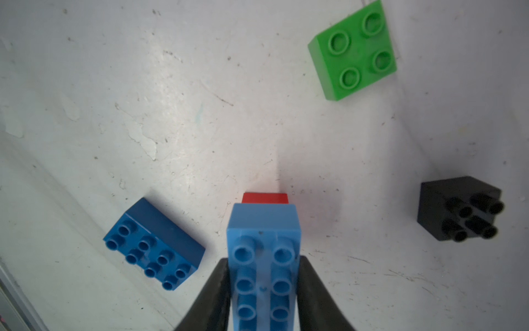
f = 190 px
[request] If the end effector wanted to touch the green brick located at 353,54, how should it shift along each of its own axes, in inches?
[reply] Travel 1.7 inches to the right, 3.6 inches up and 1.6 inches forward.
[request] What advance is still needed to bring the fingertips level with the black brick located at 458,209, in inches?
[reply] 1.0 inches.
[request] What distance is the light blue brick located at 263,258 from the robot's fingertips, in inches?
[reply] 0.9 inches.
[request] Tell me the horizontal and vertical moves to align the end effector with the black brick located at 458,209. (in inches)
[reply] Correction is 4.6 inches to the right and 0.6 inches up.
